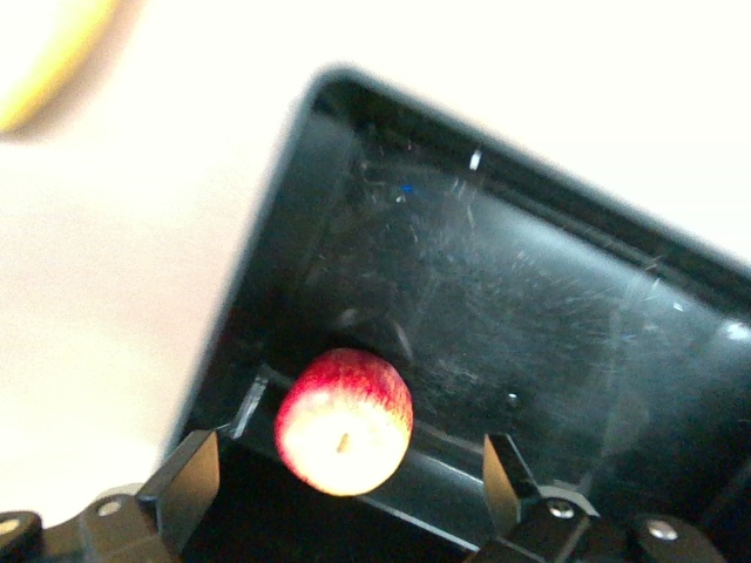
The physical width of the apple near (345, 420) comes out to 7 cm.
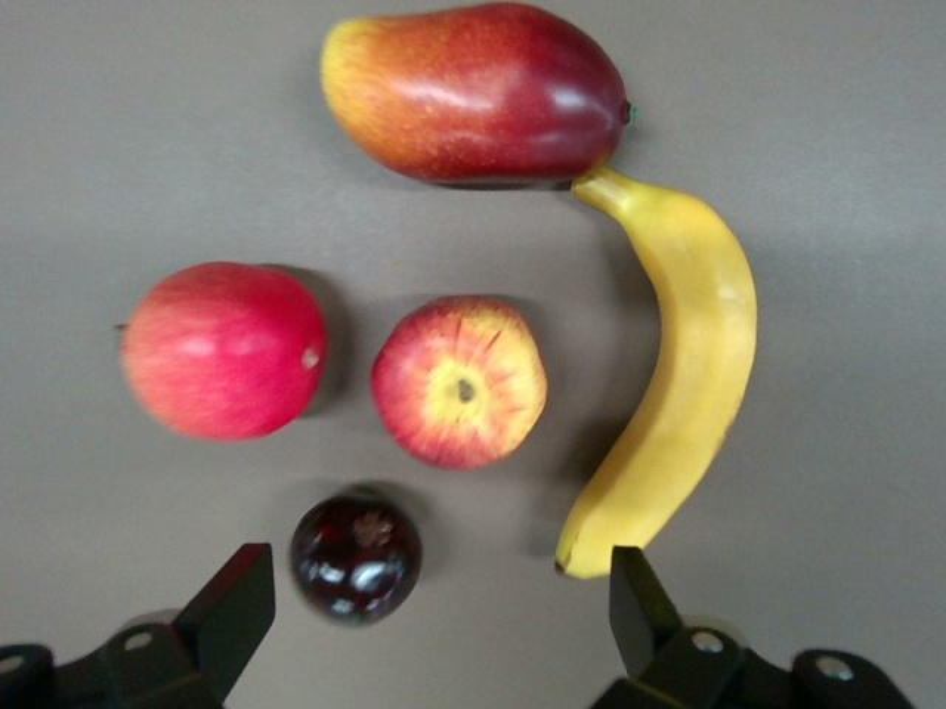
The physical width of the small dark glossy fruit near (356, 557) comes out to 6 cm.
